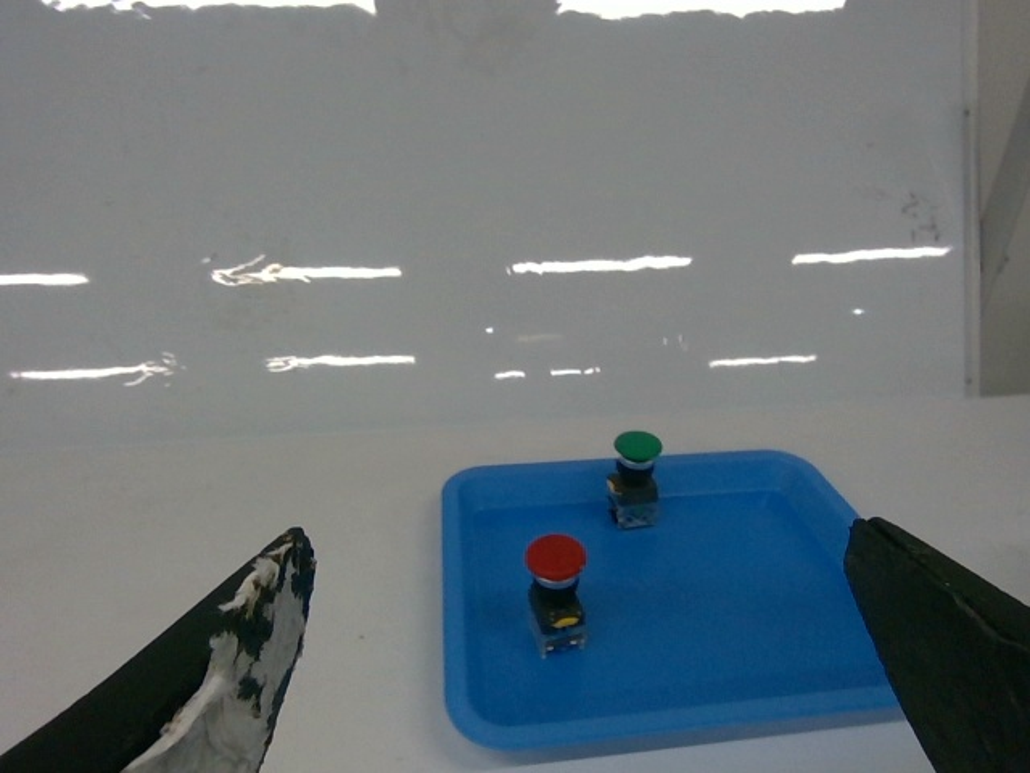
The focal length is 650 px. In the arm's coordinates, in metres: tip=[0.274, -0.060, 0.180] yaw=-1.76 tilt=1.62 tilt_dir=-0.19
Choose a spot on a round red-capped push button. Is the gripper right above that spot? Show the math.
Round red-capped push button: pixel (556, 556)
Spot straight below the gripper: below the picture
Gap right in the picture ≈ 0.015 m
Gap up in the picture ≈ 0.232 m
Picture right, in the arm's axes = (cos(yaw), sin(yaw)) = (cos(-1.76), sin(-1.76)) = (-0.188, -0.982)
Picture up, in the arm's axes = (-sin(yaw), cos(yaw)) = (0.982, -0.188)
Move = gap right × picture right + gap up × picture up = 0.015 × (-0.188, -0.982) + 0.232 × (0.982, -0.188) = (0.225, -0.058) m
Goal = tip + move = (0.274, -0.060) + (0.225, -0.058) = (0.499, -0.118) m
Length of the move = √(0.225² + (-0.058)²) = 0.232 m
Lined up (within 0.02 m)? 0.232 ≥ 0.02, so no
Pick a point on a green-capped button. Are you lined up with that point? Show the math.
Green-capped button: pixel (638, 446)
Spot straight below the gripper: below the picture
Gap right in the picture ≈ 0.086 m
Gap up in the picture ≈ 0.360 m
Picture right, in the arm's axes = (cos(yaw), sin(yaw)) = (cos(-1.76), sin(-1.76)) = (-0.188, -0.982)
Picture up, in the arm's axes = (-sin(yaw), cos(yaw)) = (0.982, -0.188)
Move = gap right × picture right + gap up × picture up = 0.086 × (-0.188, -0.982) + 0.360 × (0.982, -0.188) = (0.337, -0.152) m
Goal = tip + move = (0.274, -0.060) + (0.337, -0.152) = (0.611, -0.212) m
Length of the move = √(0.337² + (-0.152)²) = 0.370 m
Lined up (within 0.02 m)? 0.370 ≥ 0.02, so no
